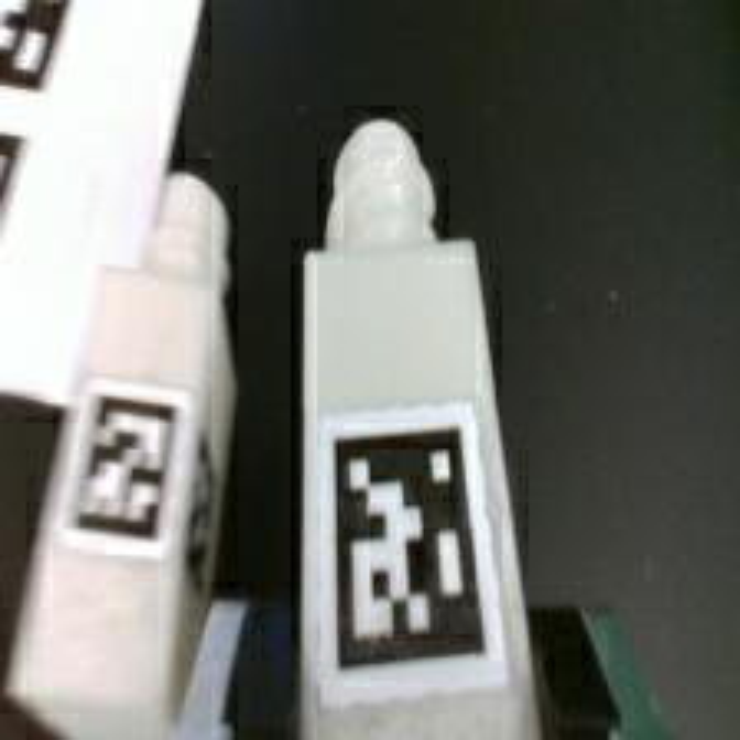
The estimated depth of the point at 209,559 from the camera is 14.1 cm.
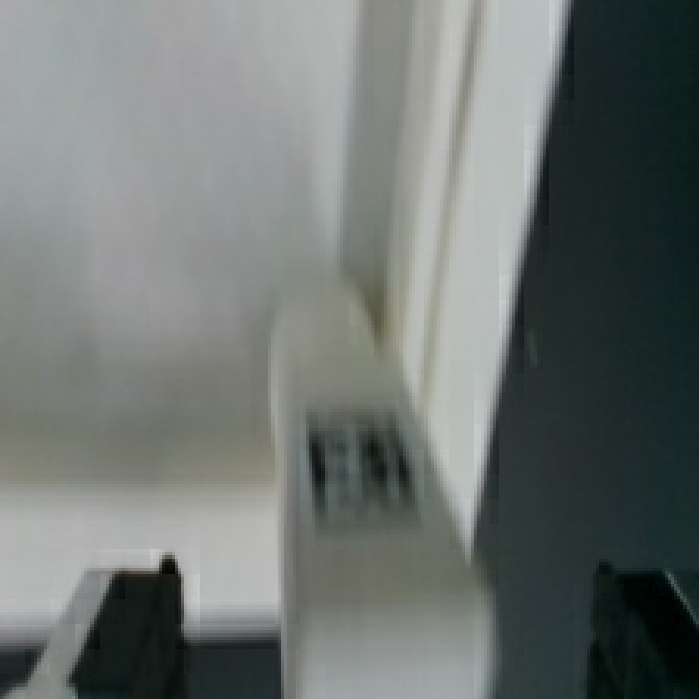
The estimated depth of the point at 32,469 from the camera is 13.9 cm.
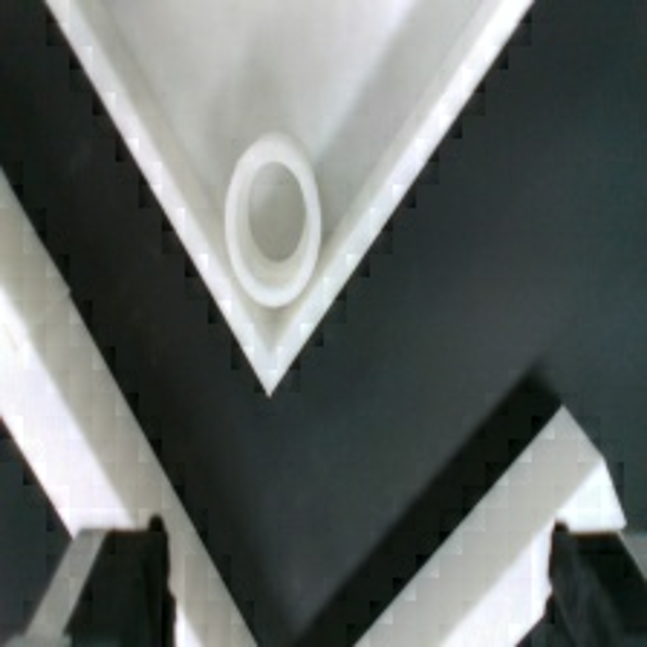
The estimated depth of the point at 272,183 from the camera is 18.1 cm.
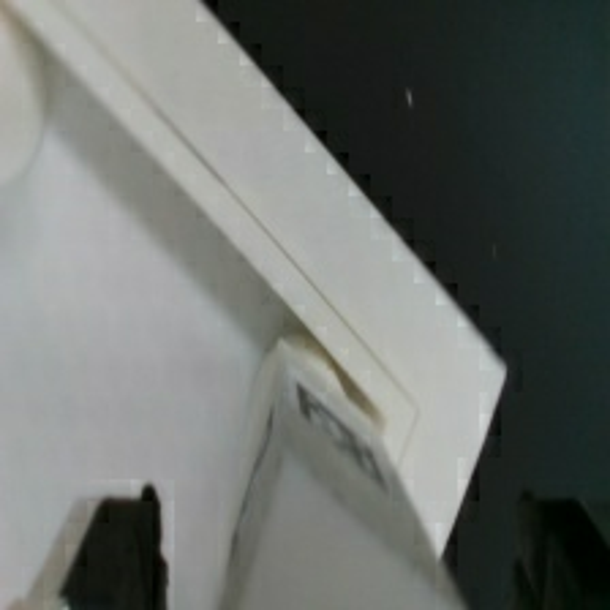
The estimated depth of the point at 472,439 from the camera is 13.3 cm.
